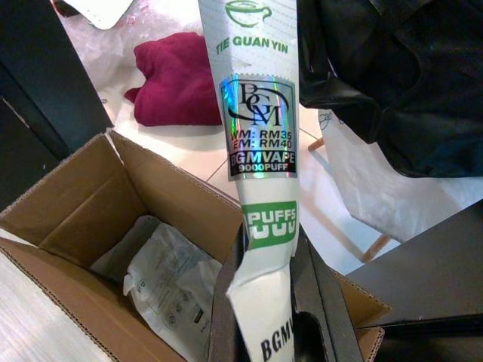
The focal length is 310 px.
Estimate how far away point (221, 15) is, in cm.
6.6
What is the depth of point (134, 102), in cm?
89.6
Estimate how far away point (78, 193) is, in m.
0.426
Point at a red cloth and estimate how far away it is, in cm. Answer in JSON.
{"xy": [176, 94], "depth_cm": 84.2}
